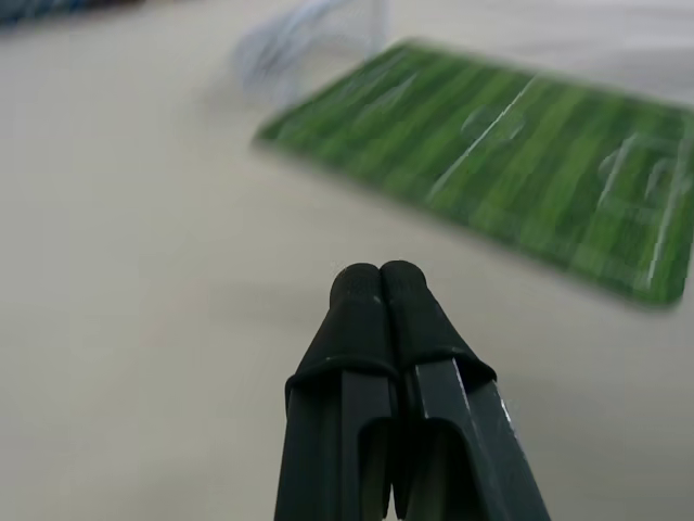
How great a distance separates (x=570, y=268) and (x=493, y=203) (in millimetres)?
53

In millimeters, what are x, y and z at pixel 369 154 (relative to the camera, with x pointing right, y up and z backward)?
(14, 66, -264)

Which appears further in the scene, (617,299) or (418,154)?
(418,154)

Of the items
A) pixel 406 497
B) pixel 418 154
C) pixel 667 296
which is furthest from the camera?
pixel 418 154

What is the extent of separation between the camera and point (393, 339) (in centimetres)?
7.1

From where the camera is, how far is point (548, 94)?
309 millimetres

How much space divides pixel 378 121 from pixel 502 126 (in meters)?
0.082

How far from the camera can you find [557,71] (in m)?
0.338

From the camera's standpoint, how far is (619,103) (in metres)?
0.296

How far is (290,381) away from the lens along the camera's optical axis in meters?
0.065

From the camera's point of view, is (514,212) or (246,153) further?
(246,153)

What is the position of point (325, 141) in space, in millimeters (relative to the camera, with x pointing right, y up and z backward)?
(-14, 78, -277)

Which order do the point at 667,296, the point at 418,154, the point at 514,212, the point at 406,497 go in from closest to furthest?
the point at 406,497 → the point at 667,296 → the point at 514,212 → the point at 418,154

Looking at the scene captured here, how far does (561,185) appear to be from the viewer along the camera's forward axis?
0.767 feet

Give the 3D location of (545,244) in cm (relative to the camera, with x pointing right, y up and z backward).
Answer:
(9.4, 0.8, -20.2)

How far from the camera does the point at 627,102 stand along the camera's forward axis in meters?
0.295

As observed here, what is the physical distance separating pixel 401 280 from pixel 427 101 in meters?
0.259

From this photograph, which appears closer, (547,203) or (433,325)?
(433,325)

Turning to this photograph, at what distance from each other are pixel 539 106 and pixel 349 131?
0.135m

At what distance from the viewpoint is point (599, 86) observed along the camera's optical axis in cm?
31.6

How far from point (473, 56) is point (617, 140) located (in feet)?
0.506

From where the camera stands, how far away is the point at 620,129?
27.1cm

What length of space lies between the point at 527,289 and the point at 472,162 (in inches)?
3.89
